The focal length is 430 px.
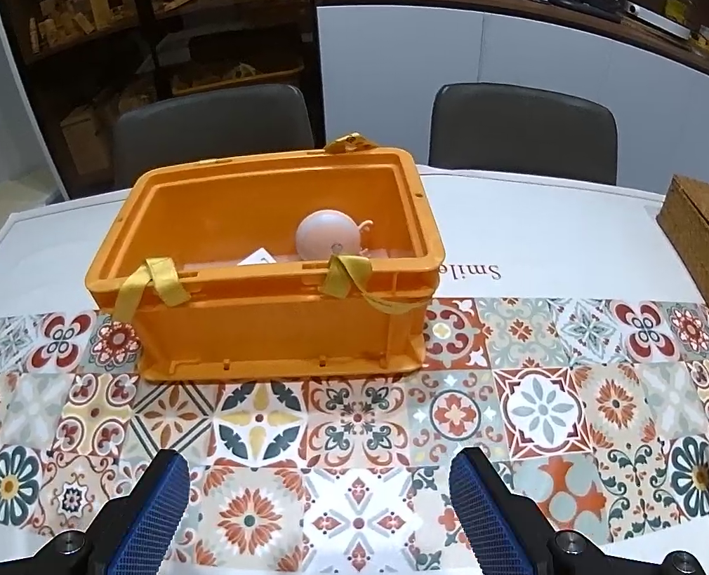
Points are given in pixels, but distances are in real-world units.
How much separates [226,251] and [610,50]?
113.3 centimetres

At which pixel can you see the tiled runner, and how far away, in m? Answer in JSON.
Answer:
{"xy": [355, 422], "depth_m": 0.382}

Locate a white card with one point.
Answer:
(258,257)

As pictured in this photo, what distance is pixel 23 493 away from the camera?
308mm

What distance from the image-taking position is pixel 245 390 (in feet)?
1.33

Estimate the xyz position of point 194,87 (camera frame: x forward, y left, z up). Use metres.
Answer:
(1.072, 0.431, 0.579)

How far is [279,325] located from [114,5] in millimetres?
1135

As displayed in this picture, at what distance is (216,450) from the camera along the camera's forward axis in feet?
1.18

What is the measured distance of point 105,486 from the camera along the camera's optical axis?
32.5 cm

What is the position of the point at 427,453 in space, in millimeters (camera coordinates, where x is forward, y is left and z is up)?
(360, -67, -145)

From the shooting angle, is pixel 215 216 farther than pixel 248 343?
Yes

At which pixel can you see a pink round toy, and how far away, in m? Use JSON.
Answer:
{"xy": [330, 236], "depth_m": 0.467}

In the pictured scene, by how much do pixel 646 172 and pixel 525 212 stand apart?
94.8 centimetres

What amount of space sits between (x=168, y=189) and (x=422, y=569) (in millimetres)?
450

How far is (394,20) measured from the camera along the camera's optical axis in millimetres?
866

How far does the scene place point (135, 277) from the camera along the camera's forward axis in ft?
1.01

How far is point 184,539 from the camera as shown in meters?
0.30

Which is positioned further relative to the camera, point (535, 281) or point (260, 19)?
point (260, 19)

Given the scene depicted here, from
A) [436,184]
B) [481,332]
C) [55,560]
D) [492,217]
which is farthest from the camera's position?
[436,184]

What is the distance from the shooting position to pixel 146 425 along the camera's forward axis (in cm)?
37.4
